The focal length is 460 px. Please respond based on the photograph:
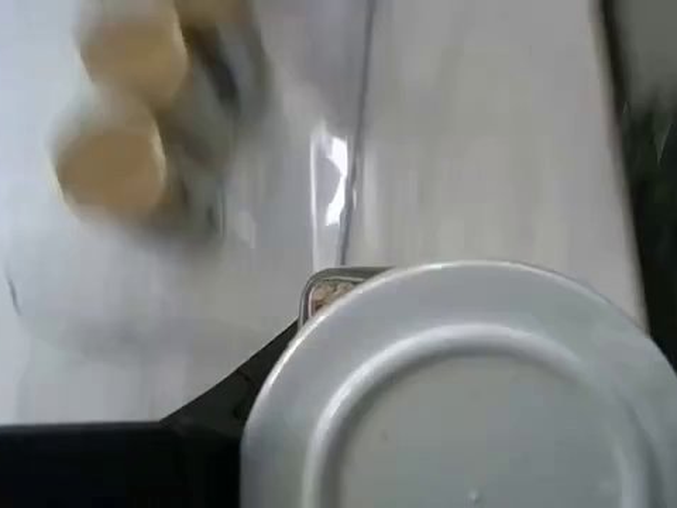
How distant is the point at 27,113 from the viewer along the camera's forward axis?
0.387 m

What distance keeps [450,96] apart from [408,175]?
0.081 metres

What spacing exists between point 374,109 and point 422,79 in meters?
0.050

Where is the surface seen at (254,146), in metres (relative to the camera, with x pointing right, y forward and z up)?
(-0.066, 0.375, 0.087)

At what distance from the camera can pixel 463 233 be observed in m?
0.355

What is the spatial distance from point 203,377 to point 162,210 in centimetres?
13.8

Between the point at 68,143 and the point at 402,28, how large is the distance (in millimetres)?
280

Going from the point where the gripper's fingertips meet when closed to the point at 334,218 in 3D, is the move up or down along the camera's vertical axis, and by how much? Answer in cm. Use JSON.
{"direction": "up", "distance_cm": 4.8}

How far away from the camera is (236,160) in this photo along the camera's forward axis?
1.222 feet

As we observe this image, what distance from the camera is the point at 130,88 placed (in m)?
0.261

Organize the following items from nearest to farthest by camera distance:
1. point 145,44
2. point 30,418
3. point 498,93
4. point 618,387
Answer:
point 618,387, point 145,44, point 30,418, point 498,93

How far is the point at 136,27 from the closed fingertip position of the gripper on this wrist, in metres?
0.254

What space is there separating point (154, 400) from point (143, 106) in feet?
0.665

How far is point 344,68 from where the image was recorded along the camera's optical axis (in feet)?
1.272

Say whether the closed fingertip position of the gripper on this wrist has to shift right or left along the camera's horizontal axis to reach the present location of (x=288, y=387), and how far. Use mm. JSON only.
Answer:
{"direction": "left", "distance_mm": 26}

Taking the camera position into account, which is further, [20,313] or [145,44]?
[20,313]

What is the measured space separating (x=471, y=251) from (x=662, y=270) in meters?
0.163

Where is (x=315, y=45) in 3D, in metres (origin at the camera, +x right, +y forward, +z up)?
(-0.019, 0.393, 0.177)

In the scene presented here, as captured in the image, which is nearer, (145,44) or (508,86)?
(145,44)

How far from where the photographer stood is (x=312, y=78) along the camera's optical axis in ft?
1.268

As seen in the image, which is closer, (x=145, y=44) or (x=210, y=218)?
(x=145, y=44)

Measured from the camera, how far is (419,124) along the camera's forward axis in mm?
376

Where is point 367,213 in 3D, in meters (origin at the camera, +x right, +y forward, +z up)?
(0.024, 0.361, 0.032)

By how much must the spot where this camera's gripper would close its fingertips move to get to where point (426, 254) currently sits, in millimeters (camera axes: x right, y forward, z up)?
(50, 245, 20)

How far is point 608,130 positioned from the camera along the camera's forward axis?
1.213 ft

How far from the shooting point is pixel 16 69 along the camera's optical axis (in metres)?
0.395

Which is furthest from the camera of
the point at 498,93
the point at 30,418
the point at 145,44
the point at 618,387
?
the point at 498,93
